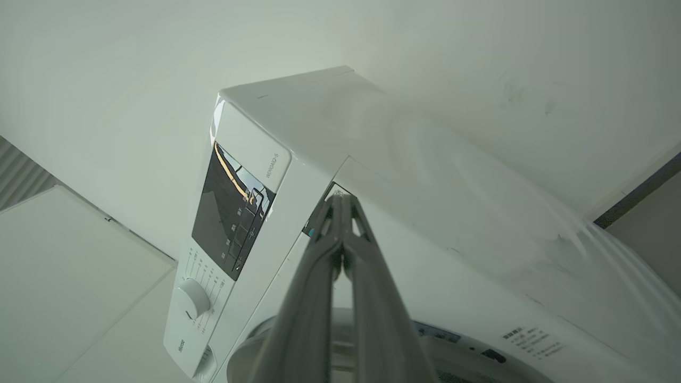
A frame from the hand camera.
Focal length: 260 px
Q: In this picture, how far from the camera is the washing machine at x=298, y=111?
Options: 30.0 centimeters | 52.2 centimeters
A: 30.0 centimeters
Q: Camera-to-point x=119, y=232 range?
Options: 140.5 centimeters | 73.2 centimeters
A: 140.5 centimeters
Q: Nearer to camera: point x=424, y=182, or point x=55, y=253?
Options: point x=424, y=182 | point x=55, y=253
A: point x=424, y=182
Q: How distant is point x=219, y=129 from the washing machine at x=298, y=111?
Options: 9.1 centimeters | 5.7 centimeters | 3.6 centimeters
A: 9.1 centimeters
Q: If I'm looking through this camera, how far away is point x=190, y=172?
Options: 108.5 centimeters | 190.8 centimeters
A: 108.5 centimeters
